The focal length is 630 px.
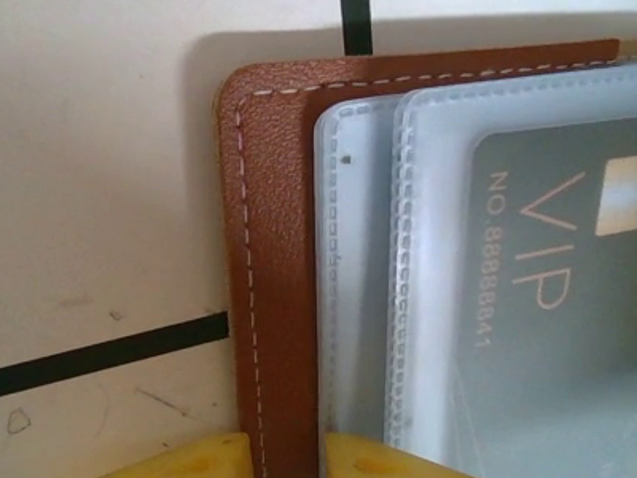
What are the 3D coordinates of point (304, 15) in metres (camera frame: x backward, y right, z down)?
(-0.077, -0.002, -0.027)

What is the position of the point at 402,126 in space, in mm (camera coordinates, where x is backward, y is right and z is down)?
(-75, 10, -13)

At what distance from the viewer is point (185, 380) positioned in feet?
0.284

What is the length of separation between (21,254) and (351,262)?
41 millimetres

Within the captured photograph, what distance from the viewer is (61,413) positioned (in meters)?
0.081

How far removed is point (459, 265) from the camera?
0.085m

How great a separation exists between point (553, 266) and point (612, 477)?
0.045m

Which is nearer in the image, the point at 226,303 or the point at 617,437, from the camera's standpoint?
the point at 226,303

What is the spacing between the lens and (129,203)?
7.6 cm

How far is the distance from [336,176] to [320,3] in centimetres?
2.1

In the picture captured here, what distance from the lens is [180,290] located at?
8.2 centimetres

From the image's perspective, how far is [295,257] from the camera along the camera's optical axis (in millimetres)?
82

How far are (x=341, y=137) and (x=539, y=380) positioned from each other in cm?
5.0

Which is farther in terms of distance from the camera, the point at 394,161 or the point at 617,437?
the point at 617,437

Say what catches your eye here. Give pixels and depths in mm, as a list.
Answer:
- card holder [269, 244]: 80 mm

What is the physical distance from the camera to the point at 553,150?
8.5cm

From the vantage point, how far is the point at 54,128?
0.230ft

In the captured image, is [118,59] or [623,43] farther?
[623,43]
